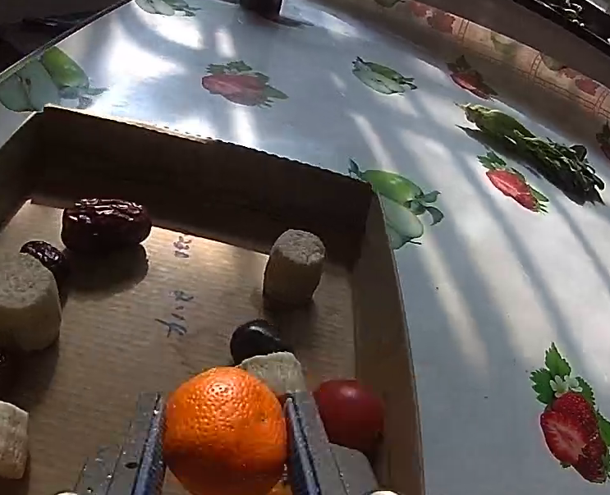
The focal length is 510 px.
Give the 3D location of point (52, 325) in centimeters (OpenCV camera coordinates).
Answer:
(-10.0, 3.1, 18.2)

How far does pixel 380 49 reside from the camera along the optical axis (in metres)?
0.621

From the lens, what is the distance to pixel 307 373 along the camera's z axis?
224 mm

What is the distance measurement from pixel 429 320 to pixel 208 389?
0.640 feet

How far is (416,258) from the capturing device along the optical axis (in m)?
0.316

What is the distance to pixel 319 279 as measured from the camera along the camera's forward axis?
0.248m

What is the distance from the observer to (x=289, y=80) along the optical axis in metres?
0.456

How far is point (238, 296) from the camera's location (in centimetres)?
24.2

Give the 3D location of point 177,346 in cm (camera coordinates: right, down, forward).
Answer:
(-5.4, 4.2, 21.0)

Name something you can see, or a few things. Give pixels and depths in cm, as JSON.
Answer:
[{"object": "shallow brown cardboard box", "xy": [379, 296], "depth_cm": 24.3}]

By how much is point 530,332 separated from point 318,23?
494 millimetres

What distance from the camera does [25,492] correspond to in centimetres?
14.2

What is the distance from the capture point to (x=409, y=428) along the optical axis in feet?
0.591

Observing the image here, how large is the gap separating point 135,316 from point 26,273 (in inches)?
2.14

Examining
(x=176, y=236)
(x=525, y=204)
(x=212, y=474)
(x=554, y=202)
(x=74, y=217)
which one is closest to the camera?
(x=212, y=474)

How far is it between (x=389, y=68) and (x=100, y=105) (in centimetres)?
36.4

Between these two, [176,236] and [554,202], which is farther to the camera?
[554,202]

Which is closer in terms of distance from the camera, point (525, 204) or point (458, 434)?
point (458, 434)
